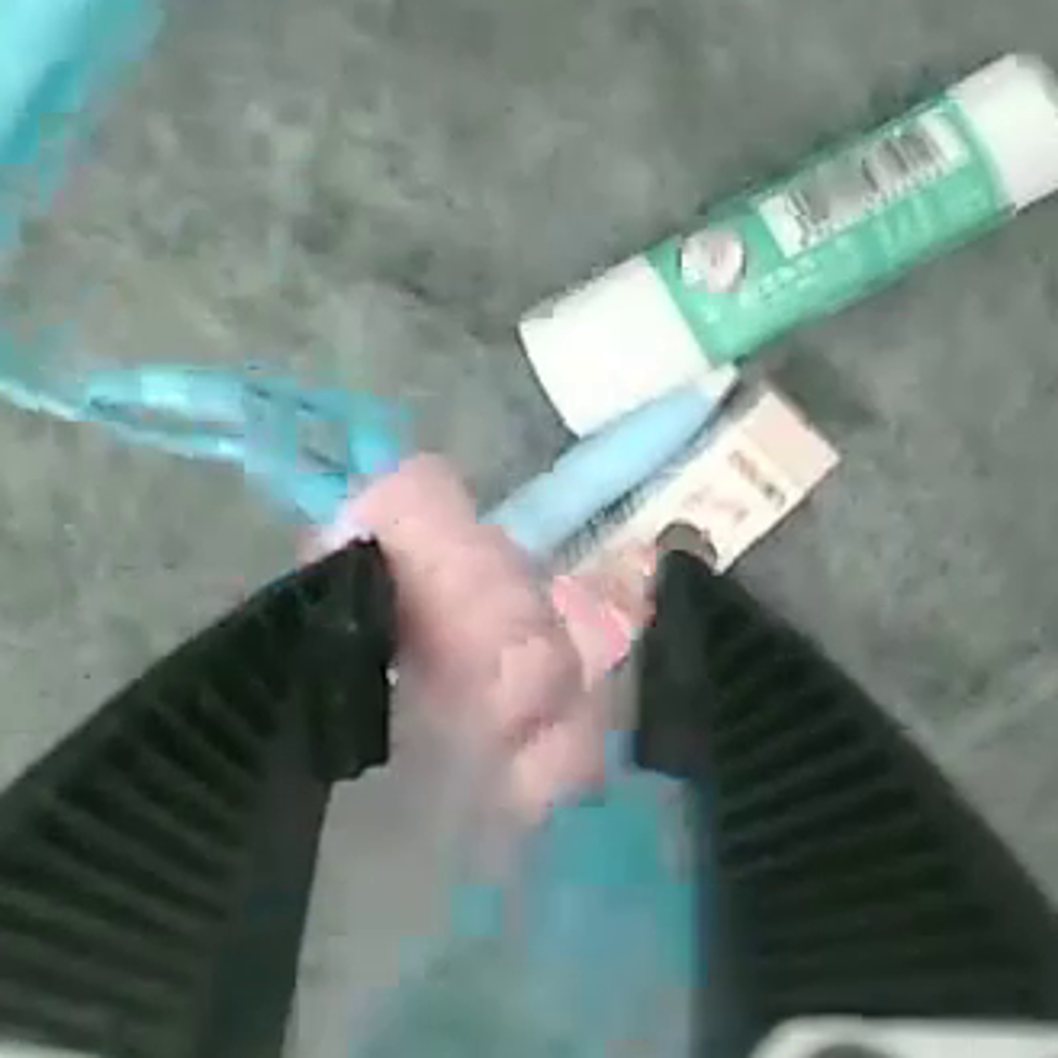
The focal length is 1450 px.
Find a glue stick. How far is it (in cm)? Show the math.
Position in the image: (799, 249)
Opposite edges: (775, 180), (840, 305)
Size in the image = √((840 − 775)² + (305 − 180)²) = 141 px
Physical size ≈ 2.1 cm
Distance from the camera = focal length × physical size ÷ size in the image = 1450 × 2.1 ÷ 141 = 21.6 cm
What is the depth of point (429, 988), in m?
0.26
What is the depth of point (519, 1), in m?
0.21
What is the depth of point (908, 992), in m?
0.08
